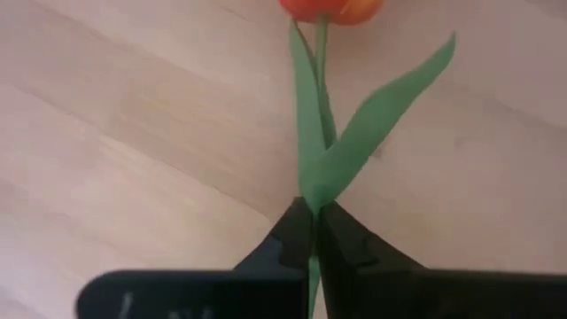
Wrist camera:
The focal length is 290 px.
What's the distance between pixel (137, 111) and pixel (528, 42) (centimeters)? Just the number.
18.3

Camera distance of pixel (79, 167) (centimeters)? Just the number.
14.3

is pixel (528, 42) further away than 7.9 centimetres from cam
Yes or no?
Yes.

